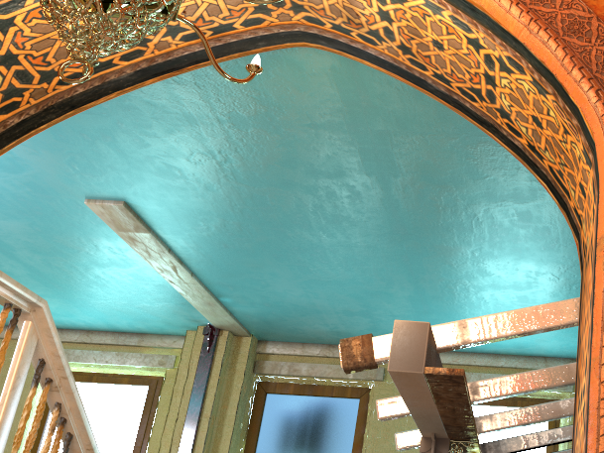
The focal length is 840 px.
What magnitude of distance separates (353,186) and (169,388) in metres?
5.69

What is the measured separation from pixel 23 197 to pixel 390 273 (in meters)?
3.34

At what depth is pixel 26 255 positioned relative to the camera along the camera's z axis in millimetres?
9841

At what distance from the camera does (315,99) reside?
19.6 ft

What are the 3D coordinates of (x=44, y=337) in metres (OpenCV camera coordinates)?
(-1.72, 0.79, 6.56)

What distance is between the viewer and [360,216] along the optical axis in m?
7.58

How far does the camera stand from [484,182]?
21.7ft

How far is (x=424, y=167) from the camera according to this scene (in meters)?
6.54

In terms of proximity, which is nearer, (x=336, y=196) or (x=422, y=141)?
(x=422, y=141)

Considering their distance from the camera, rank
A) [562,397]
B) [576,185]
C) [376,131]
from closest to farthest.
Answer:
[576,185] < [376,131] < [562,397]

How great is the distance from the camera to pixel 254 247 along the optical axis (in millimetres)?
8643

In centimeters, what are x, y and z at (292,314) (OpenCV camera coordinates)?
(-8, 106, 1048)

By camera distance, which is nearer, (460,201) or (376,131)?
(376,131)

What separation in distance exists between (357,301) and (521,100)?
5.78m

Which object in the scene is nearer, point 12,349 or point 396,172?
point 396,172

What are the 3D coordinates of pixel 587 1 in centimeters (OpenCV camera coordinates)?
(124, -102, 367)

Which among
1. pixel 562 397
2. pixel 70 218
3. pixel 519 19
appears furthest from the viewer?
pixel 562 397

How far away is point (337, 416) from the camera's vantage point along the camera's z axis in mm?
11239

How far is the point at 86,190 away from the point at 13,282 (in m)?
2.06

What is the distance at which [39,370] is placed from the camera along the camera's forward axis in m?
6.60

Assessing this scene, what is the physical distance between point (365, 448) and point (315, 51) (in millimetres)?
6669

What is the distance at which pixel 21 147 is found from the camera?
7457 mm

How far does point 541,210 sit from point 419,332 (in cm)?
316
